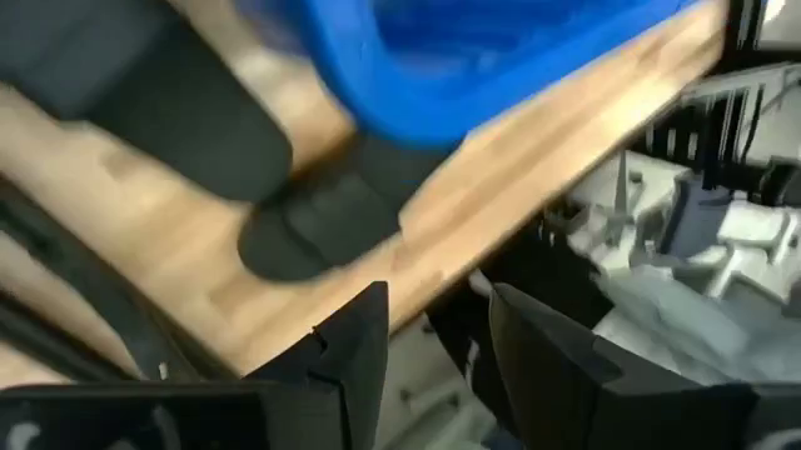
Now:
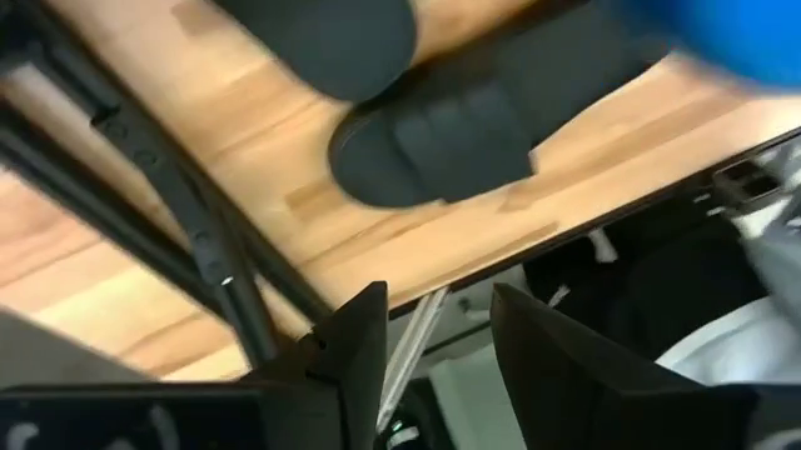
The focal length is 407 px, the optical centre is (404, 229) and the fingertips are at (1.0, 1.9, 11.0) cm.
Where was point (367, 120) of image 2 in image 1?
[265, 215]
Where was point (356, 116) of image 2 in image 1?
[256, 214]
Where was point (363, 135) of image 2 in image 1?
[264, 227]
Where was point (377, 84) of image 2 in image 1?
[268, 187]
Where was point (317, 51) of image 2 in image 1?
[220, 173]
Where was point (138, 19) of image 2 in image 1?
[71, 171]
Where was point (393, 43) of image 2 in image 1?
[275, 157]
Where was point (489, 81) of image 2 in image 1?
[351, 171]
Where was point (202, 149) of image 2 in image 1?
[130, 265]
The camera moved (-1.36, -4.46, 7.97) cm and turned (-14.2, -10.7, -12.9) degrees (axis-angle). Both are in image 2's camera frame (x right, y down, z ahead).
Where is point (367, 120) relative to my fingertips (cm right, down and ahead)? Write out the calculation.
Same point in image 1: (265, 215)
Lens distortion: small
With the camera's turn undone = (265, 215) rotated by (14.2, 10.7, 12.9) degrees = (359, 92)
Parallax in y = 92 - 120 = -28 px
Pixels from centre = 92 - 229 = -137 px
Depth = (focal length × move down - pixels from centre × move ahead) / parallax = (407 × (-4.46) - (-137) × 7.97) / (-28) = (-1815.22 - (-1091.89)) / (-28) = -723.33 / (-28) = 25.8 cm
Right of the camera = (x - centre x) × depth / focal length = (367 - 404) × 25.8 / 407 = -2.3 cm
Down from the camera = (y - centre y) × depth / focal length = (120 - 229) × 25.8 / 407 = -6.9 cm
From the fingertips = (right, down, depth) - fingertips = (-2.3, -6.9, 25.8) - (1.0, 1.9, 11.0) = (-3.3, -8.8, 14.8) cm
Is that point where the fingertips would close? no
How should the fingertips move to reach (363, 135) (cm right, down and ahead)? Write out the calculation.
Same point in image 1: (264, 227)
Lens distortion: small
With the camera's turn undone = (264, 227) rotated by (14.2, 10.7, 12.9) degrees = (356, 104)
Parallax in y = 104 - 135 = -31 px
Pixels from centre = 104 - 229 = -125 px
Depth = (focal length × move down - pixels from centre × move ahead) / parallax = (407 × (-4.46) - (-125) × 7.97) / (-31) = (-1815.22 - (-996.25)) / (-31) = -818.97 / (-31) = 26.4 cm
Right of the camera = (x - centre x) × depth / focal length = (363 - 404) × 26.4 / 407 = -2.7 cm
Down from the camera = (y - centre y) × depth / focal length = (135 - 229) × 26.4 / 407 = -6.1 cm
From the fingertips = (right, down, depth) - fingertips = (-2.7, -6.1, 26.4) - (1.0, 1.9, 11.0) = (-3.7, -8.0, 15.4) cm
Is that point where the fingertips would close? no
